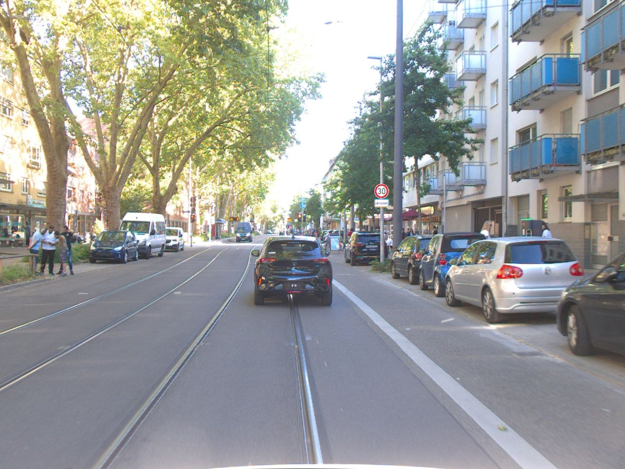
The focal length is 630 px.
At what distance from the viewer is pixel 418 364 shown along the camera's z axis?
25.0 feet

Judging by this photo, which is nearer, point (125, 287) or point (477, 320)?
point (477, 320)

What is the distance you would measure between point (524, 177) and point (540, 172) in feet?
4.19

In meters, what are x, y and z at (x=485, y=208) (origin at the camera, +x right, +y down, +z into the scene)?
(9.53, -1.35, 34.91)

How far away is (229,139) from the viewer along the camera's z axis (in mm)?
57629

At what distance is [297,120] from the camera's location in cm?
4917

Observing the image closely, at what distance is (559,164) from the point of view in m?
23.1

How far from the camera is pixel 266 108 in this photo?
167 feet

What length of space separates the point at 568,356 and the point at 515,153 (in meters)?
19.0

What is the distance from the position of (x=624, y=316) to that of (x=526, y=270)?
141 inches

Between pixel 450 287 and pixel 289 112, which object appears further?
pixel 289 112

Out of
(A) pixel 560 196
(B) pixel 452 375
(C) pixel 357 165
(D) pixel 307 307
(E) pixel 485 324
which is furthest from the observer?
(C) pixel 357 165

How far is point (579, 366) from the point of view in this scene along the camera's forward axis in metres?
7.84

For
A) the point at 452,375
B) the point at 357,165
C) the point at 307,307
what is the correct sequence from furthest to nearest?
the point at 357,165 → the point at 307,307 → the point at 452,375

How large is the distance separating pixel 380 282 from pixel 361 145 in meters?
26.1

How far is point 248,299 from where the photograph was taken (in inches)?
579

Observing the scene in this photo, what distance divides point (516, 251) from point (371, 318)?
2.82m

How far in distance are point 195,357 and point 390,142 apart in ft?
65.9

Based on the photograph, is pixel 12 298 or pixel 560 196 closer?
pixel 12 298

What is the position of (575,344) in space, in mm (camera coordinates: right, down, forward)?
(3610, 1441, 8743)

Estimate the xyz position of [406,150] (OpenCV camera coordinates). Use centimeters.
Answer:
(380, -322, 2554)

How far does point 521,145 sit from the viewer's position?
97.2 ft

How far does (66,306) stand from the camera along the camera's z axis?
12997 millimetres
